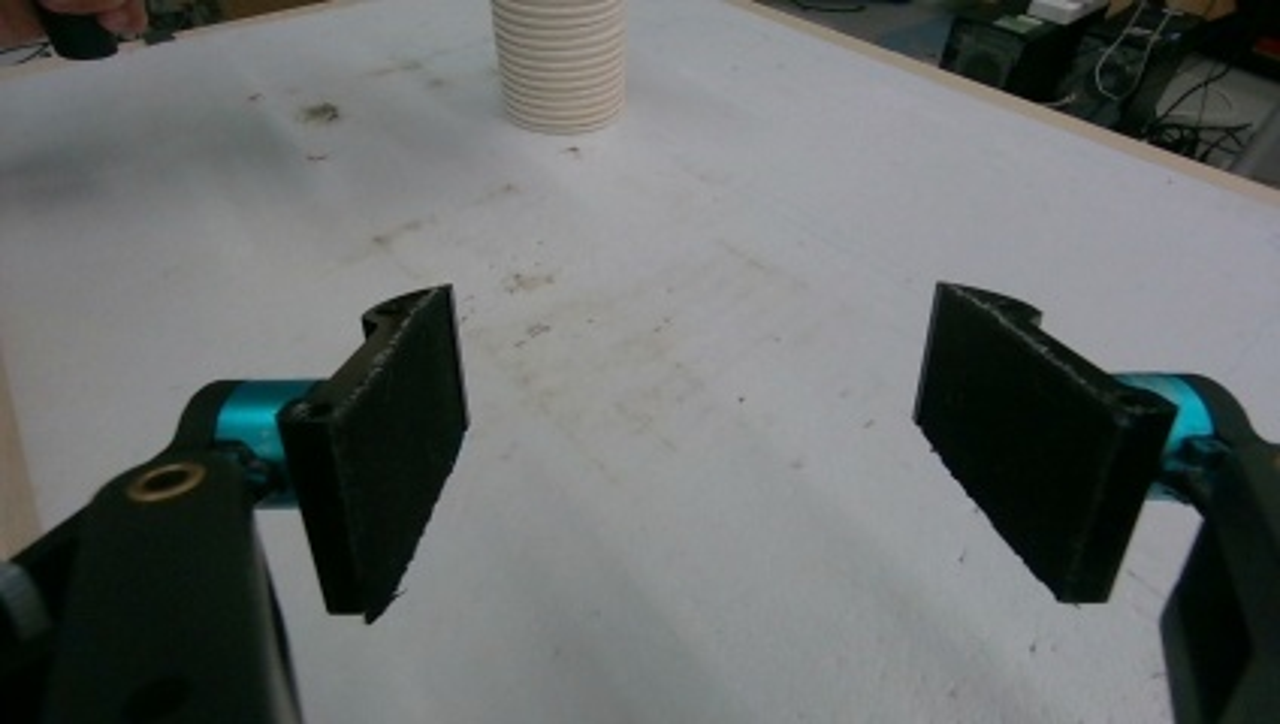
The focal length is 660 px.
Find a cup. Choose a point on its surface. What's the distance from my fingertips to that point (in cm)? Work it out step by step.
Where the fingertips would meet: at (691, 399), depth ≈ 11.2 cm
Cup: at (563, 37), depth ≈ 33.8 cm
Forward = object depth − fingertip depth = 33.8 − 11.2 = 22.6 cm
Right of the fingertips ≈ -4.8 cm
Down from the fingertips ≈ -17.4 cm
Total distance = √(forward² + right² + down²) = √(22.6² + (-4.8)² + (-17.4)²) = 28.9 cm
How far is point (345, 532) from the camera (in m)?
0.073
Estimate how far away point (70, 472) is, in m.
0.208
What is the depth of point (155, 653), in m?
0.047
